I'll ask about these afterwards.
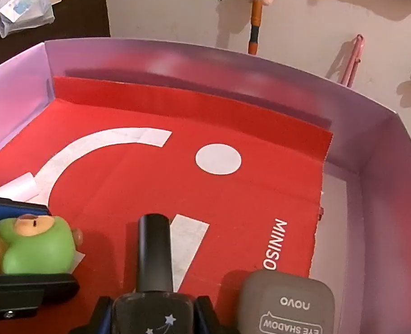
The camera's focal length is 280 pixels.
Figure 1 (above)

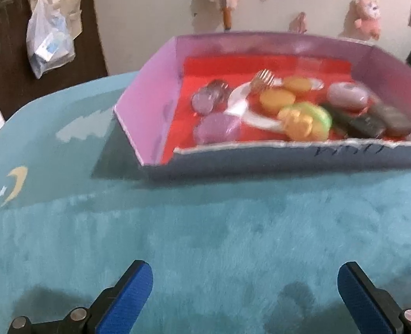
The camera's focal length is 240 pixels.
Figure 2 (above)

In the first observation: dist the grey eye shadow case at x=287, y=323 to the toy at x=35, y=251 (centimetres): 11.2
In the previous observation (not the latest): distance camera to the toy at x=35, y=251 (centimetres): 9.6
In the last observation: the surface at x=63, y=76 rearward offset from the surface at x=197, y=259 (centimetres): 72.5
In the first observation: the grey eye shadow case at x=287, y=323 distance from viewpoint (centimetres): 9.8
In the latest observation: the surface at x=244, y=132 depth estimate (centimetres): 22.4
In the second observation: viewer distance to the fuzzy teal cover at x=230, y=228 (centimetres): 15.1
